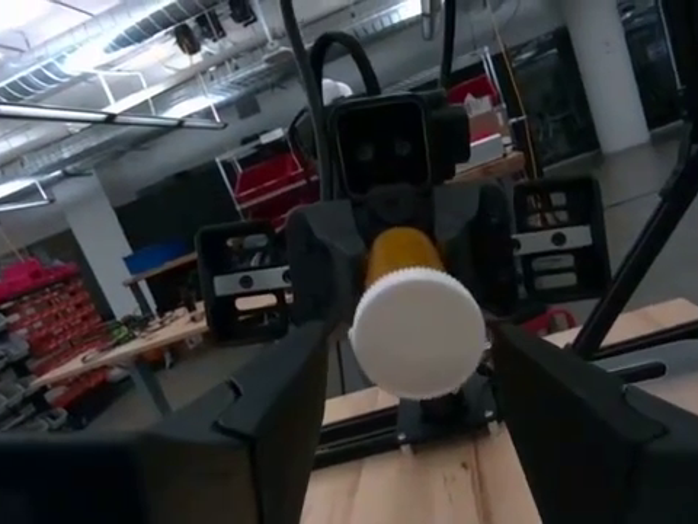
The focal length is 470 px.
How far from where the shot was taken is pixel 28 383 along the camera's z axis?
3.75 m

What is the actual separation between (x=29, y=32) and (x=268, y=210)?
2.19m

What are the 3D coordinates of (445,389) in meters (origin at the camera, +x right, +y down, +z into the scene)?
(0.019, 0.025, 0.091)

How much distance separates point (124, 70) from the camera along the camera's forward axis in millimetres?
4703

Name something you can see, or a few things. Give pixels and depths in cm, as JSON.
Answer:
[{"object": "white cap", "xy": [415, 334], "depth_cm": 9.0}]

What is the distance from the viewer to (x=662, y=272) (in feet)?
8.52

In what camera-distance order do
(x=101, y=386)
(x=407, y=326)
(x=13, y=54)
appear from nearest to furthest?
(x=407, y=326) → (x=13, y=54) → (x=101, y=386)

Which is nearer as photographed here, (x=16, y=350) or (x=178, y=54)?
(x=16, y=350)

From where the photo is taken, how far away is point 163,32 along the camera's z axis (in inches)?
159.74

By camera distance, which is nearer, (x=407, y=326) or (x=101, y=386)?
(x=407, y=326)

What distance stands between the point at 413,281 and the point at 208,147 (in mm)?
5351

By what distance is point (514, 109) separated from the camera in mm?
3733

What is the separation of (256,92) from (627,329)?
499.0 centimetres

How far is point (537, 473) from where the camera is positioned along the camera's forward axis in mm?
82

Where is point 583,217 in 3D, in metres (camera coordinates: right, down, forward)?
(0.109, -0.021, 0.211)

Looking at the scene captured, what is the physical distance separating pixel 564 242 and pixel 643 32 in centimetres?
599.7

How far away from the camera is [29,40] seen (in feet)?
12.17

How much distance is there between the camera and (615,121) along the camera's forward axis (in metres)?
4.89
